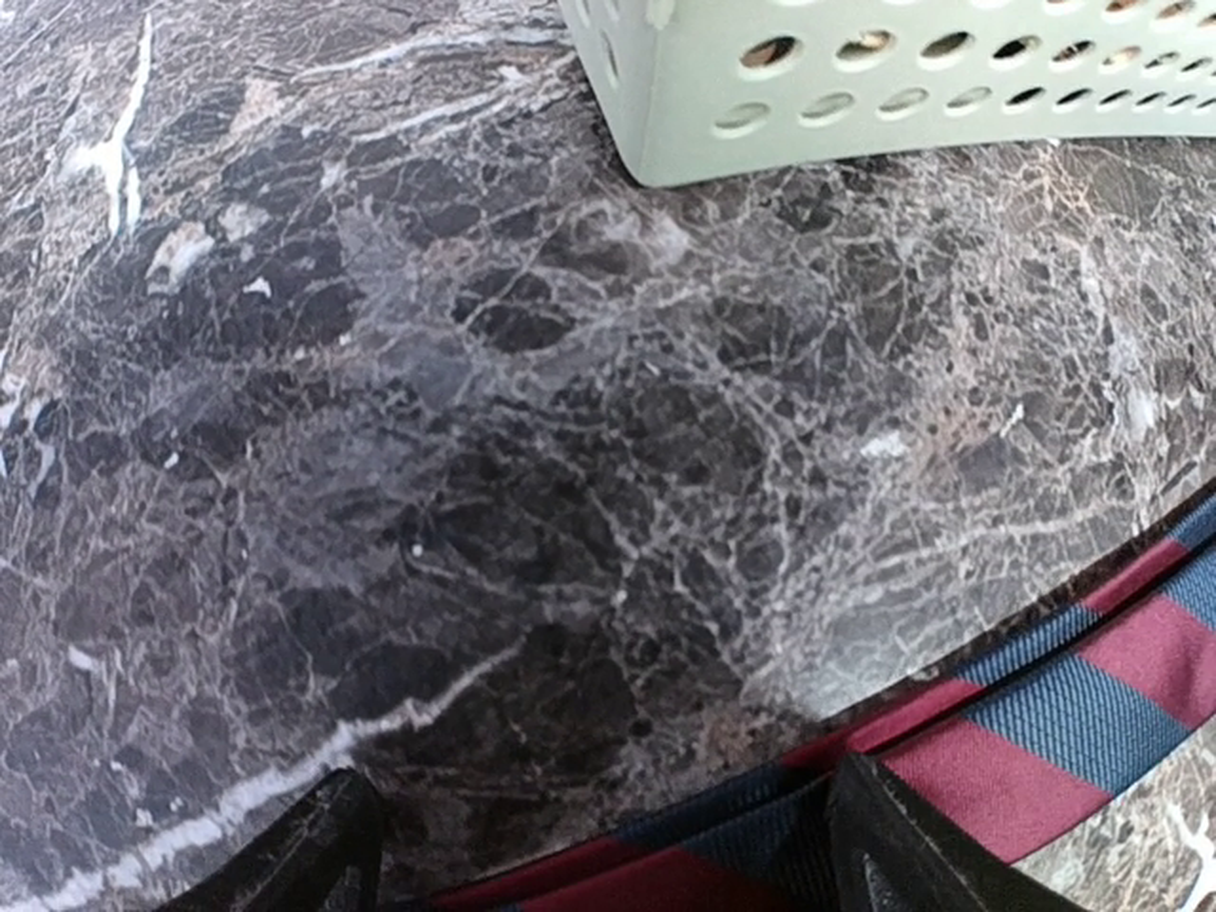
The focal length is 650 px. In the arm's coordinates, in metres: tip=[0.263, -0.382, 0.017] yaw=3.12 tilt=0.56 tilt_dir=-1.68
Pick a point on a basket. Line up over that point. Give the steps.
Basket: pixel (711, 86)
Spot straight below the gripper: (605, 794)
Error right in the picture ≈ 0.014 m
Error up in the picture ≈ 0.099 m
Picture right, in the arm's axes = (cos(yaw), sin(yaw)) = (cos(3.12), sin(3.12)) = (-1.000, 0.022)
Picture up, in the arm's axes = (-sin(yaw), cos(yaw)) = (-0.022, -1.000)
Move = error right × picture right + error up × picture up = 0.014 × (-1.000, 0.022) + 0.099 × (-0.022, -1.000) = (-0.016, -0.099) m
Target = tip + move = (0.263, -0.382) + (-0.016, -0.099) = (0.247, -0.481) m
Length of the move = √((-0.016)² + (-0.099)²) = 0.100 m
Lined up before the move (within 0.02 m)? 0.100 ≥ 0.02, so no
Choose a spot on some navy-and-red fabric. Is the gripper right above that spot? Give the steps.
Navy-and-red fabric: pixel (1045, 726)
Spot straight below the gripper: (605, 794)
Error right in the picture ≈ 0.084 m
Error up in the picture ≈ 0.002 m
Picture right, in the arm's axes = (cos(yaw), sin(yaw)) = (cos(3.12), sin(3.12)) = (-1.000, 0.022)
Picture up, in the arm's axes = (-sin(yaw), cos(yaw)) = (-0.022, -1.000)
Move = error right × picture right + error up × picture up = 0.084 × (-1.000, 0.022) + 0.002 × (-0.022, -1.000) = (-0.084, 0.000) m
Target = tip + move = (0.263, -0.382) + (-0.084, 0.000) = (0.179, -0.382) m
Length of the move = √((-0.084)² + 0.000²) = 0.084 m
Lined up (within 0.02 m)? 0.084 ≥ 0.02, so no
